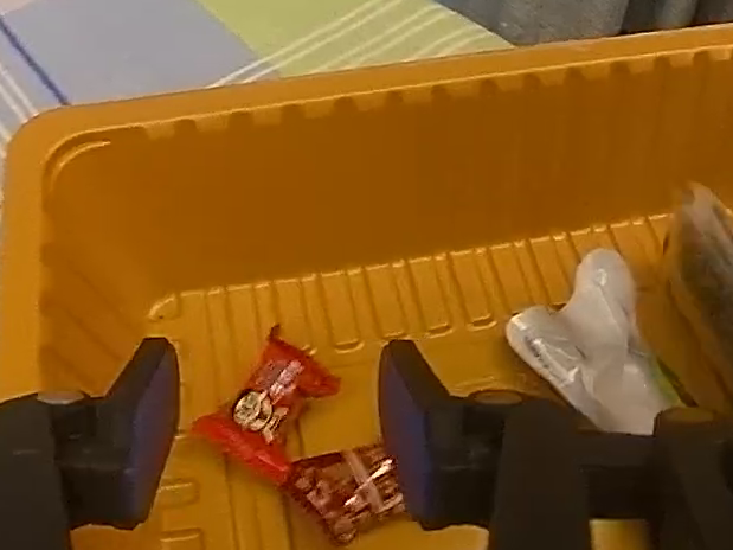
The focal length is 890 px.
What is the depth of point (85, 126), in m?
0.258
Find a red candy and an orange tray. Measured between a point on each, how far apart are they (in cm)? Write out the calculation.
Red candy: pixel (246, 428), depth ≈ 24.4 cm
Orange tray: pixel (365, 209), depth ≈ 28.2 cm
Offset across the image ≈ 7.0 cm
Depth offset = 28.2 − 24.4 = 3.8 cm
Total distance = √(offset across the image² + depth offset²) = √(7.0² + 3.8²) = 8.0 cm
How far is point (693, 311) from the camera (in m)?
0.255
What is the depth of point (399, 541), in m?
0.233
